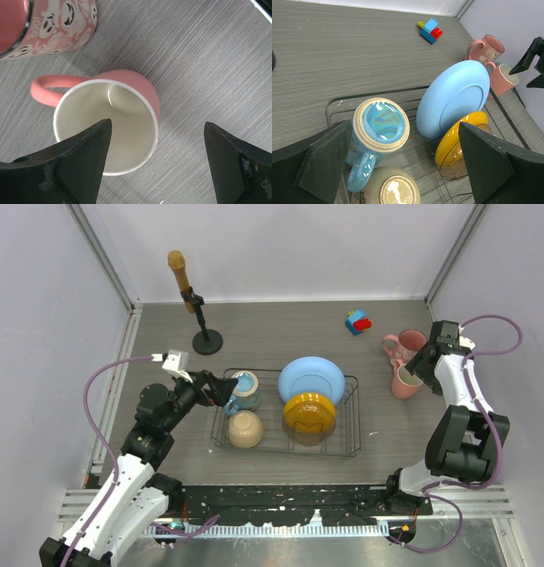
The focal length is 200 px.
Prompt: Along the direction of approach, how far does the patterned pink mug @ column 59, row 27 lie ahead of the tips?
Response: 2.2in

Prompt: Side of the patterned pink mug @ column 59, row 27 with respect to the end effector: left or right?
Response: left

